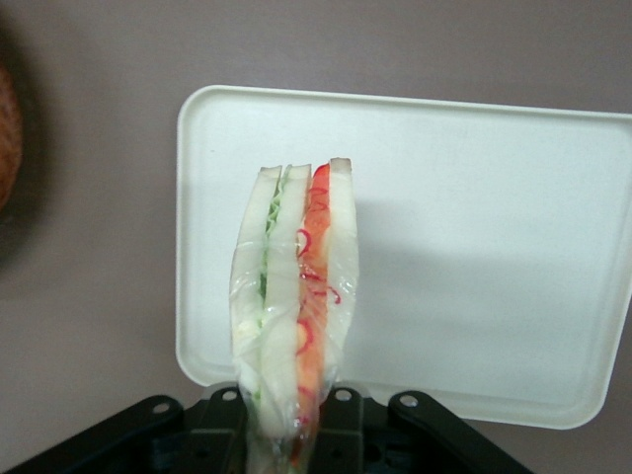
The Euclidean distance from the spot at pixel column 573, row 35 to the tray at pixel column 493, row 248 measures 0.170 m.
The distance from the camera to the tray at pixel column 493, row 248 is 0.319 m.
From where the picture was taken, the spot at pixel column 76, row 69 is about 0.323 m away.
